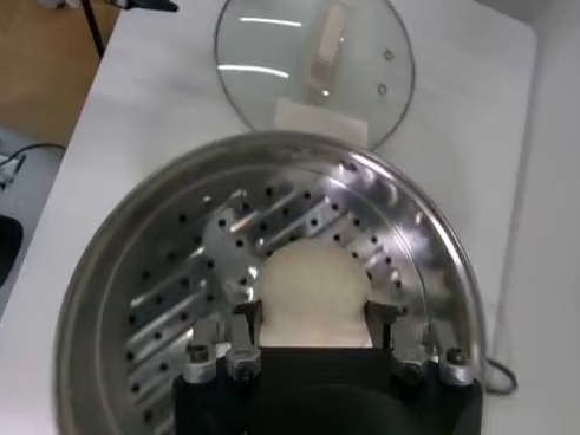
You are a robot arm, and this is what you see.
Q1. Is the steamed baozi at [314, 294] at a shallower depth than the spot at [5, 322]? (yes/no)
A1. Yes.

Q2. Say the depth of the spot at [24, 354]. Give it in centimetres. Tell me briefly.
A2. In camera coordinates, the spot at [24, 354] has a depth of 41.8cm.

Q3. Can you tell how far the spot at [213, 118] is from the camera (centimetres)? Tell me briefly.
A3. From the viewpoint of this photo, the spot at [213, 118] is 49.3cm away.

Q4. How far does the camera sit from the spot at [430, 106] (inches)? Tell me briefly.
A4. Seen from the camera, the spot at [430, 106] lies at a depth of 21.6in.

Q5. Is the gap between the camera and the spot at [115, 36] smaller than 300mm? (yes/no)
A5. No.

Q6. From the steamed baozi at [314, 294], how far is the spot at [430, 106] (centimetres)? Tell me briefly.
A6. Going straight from the steamed baozi at [314, 294] to the spot at [430, 106] covers 41.8cm.

